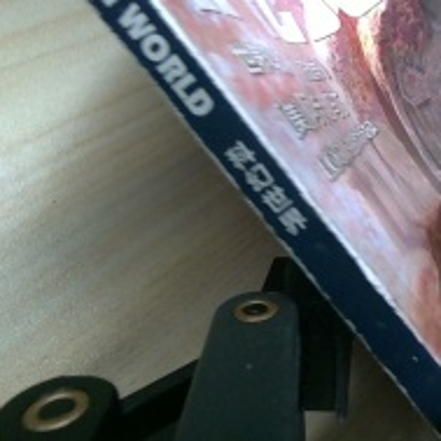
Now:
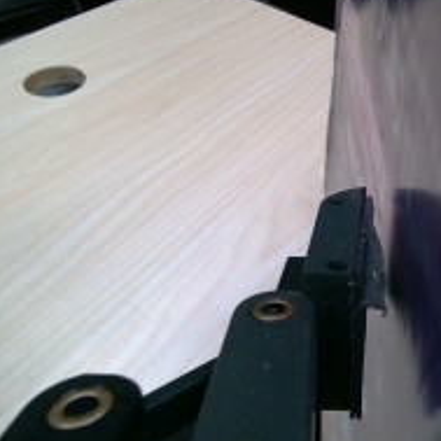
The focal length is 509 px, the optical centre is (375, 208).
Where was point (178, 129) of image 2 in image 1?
out of view
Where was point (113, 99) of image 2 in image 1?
out of view
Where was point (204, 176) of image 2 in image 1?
out of view
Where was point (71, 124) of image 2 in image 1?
out of view
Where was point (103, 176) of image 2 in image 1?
out of view
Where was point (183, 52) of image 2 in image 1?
out of view
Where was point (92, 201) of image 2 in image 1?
out of view
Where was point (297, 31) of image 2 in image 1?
out of view
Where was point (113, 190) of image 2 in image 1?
out of view
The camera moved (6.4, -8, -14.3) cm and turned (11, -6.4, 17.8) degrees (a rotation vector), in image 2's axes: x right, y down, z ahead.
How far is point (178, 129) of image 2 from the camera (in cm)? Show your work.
Match in image 1: out of view, so can't triangulate
Estimated depth ≈ 42.8 cm
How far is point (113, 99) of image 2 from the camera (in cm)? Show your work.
Match in image 1: out of view, so can't triangulate
Estimated depth ≈ 44.5 cm
